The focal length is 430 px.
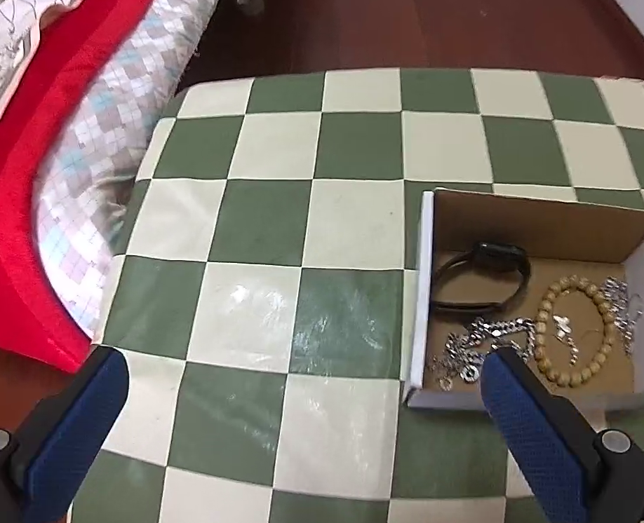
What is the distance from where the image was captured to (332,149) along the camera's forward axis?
1.214 feet

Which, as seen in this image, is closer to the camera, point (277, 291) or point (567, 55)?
point (277, 291)

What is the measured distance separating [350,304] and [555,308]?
15.3cm

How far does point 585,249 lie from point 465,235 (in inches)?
3.88

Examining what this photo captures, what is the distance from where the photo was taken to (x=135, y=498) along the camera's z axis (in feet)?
0.833

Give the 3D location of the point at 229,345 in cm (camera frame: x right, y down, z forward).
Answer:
(-6.6, 6.2, 30.1)

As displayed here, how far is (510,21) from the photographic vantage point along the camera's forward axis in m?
1.119

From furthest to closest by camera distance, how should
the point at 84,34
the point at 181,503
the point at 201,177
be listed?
the point at 84,34
the point at 201,177
the point at 181,503

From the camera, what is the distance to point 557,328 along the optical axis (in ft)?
0.907

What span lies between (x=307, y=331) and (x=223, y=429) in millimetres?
91

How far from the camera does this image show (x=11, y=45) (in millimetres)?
496

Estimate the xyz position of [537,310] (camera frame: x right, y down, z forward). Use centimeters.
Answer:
(15.7, 3.8, 28.6)

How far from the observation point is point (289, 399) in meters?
0.280

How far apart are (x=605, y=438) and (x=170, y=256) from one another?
12.92 inches

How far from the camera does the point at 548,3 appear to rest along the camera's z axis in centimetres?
115.8

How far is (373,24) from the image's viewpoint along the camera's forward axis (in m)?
1.153

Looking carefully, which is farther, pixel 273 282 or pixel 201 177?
pixel 201 177

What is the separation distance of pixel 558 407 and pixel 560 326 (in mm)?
230

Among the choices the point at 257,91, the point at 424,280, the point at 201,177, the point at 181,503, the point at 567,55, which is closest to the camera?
the point at 424,280

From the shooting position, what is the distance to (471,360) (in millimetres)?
275

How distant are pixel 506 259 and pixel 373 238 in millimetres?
102

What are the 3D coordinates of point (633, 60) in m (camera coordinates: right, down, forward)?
(1.027, -0.616, 1.009)
